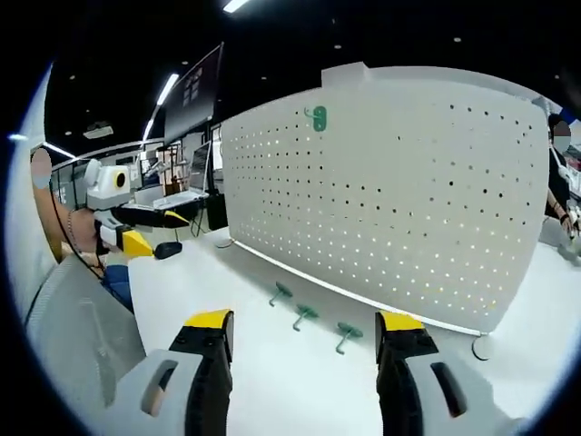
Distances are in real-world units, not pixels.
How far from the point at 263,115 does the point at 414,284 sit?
1.419 feet

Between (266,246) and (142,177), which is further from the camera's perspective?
(142,177)

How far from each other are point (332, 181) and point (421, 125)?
167 millimetres

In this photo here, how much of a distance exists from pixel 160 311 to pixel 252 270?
23.8cm

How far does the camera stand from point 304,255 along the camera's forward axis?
15.42 inches

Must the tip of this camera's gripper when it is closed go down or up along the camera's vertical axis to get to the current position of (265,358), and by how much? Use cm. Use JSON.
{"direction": "down", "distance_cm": 13.0}

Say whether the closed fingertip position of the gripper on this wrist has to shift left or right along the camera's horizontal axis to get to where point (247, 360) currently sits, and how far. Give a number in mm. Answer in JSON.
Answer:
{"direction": "left", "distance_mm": 85}

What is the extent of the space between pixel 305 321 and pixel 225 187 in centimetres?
43.2

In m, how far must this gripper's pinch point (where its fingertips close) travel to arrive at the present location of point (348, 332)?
0.172

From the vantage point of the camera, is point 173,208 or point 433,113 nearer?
point 433,113

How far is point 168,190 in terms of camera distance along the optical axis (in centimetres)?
379.0

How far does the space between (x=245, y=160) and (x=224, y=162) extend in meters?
0.111

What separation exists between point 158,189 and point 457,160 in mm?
4725

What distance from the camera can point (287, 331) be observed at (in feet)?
0.872

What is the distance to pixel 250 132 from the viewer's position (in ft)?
1.324

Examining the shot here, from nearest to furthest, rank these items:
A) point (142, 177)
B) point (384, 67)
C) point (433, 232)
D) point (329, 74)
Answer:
point (433, 232)
point (384, 67)
point (329, 74)
point (142, 177)

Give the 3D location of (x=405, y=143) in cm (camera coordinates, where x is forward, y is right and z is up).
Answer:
(21.5, 14.0, 10.6)

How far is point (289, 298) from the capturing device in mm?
344

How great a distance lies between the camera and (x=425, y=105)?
177mm

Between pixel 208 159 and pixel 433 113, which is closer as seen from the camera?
pixel 433 113

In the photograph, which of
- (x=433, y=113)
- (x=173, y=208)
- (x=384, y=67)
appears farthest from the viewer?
(x=384, y=67)

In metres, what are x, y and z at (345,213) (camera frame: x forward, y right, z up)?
(0.306, 0.072, 0.017)

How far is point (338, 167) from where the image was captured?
291 mm

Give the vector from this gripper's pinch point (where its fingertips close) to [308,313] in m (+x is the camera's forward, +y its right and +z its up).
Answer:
(0.170, 0.001, -0.096)

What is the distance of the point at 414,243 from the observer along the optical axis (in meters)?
0.242

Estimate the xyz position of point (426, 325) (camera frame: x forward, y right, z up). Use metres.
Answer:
(0.241, 0.212, -0.173)

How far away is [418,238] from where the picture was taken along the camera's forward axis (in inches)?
9.30
